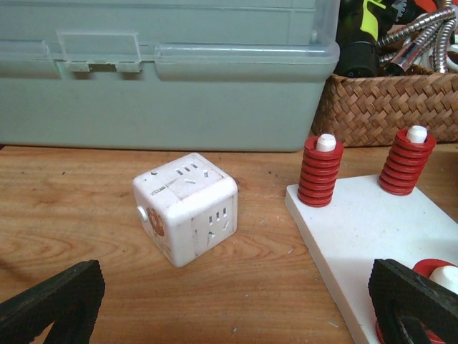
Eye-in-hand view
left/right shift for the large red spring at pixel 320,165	right by 6.3 cm
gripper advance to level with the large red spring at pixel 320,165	12.3 cm
